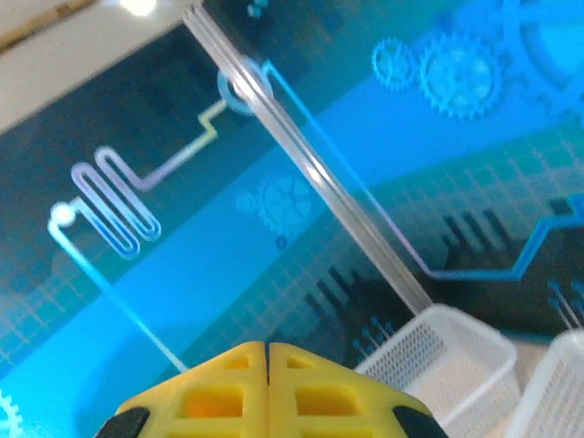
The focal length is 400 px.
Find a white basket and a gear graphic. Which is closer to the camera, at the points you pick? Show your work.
White basket: at (446, 358), depth ≈ 84.5 cm
Gear graphic: at (459, 73), depth ≈ 54.1 cm
Comparison: 54.1 < 84.5
Closer to the camera: gear graphic
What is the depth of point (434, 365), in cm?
85.0
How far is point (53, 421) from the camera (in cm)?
67.9
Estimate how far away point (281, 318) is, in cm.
85.4
